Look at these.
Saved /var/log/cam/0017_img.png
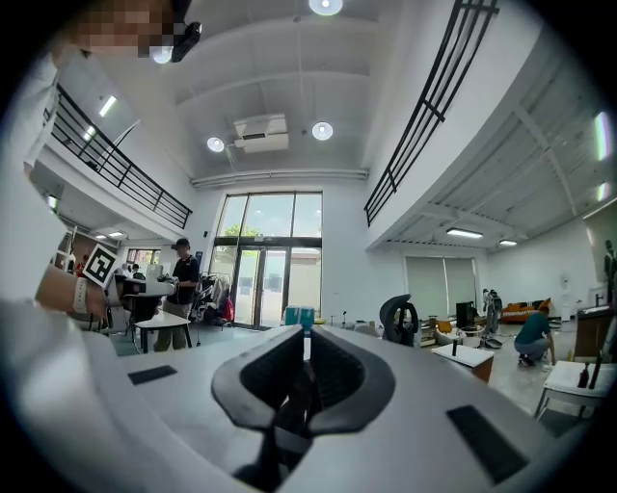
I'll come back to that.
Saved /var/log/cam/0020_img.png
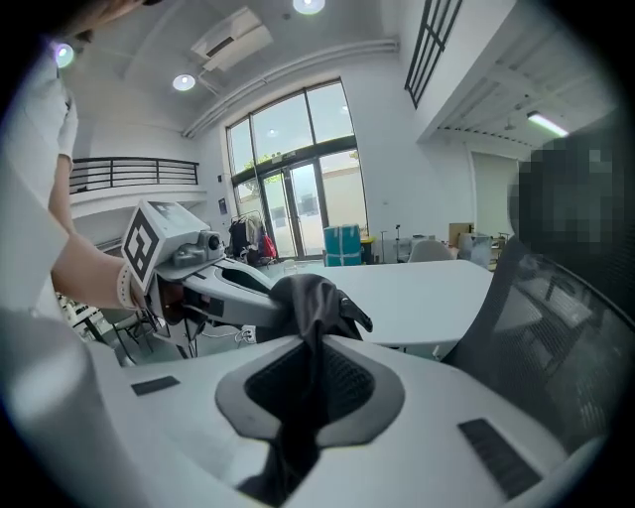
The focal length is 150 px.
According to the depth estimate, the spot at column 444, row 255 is 3.3 feet from the camera.
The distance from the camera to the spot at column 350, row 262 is 7.4 feet.
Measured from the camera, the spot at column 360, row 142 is 7.9 feet away.
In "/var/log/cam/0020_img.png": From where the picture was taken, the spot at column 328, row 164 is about 9.5 feet away.
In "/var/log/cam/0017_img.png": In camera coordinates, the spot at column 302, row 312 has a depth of 8.2 feet.
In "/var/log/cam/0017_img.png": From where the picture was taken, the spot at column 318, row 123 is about 9.0 feet away.
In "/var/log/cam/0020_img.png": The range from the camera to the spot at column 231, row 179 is 11.6 feet.
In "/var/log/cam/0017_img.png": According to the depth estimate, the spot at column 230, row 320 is 11.0 feet from the camera.
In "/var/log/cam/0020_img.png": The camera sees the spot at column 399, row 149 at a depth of 7.3 feet.
